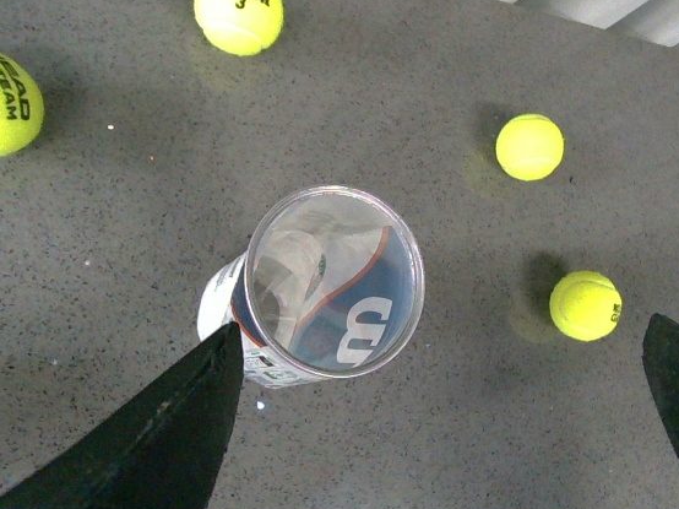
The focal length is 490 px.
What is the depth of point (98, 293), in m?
0.33
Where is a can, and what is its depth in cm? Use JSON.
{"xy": [322, 294], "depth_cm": 20.7}
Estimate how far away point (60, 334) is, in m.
0.32
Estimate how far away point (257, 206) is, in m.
0.40
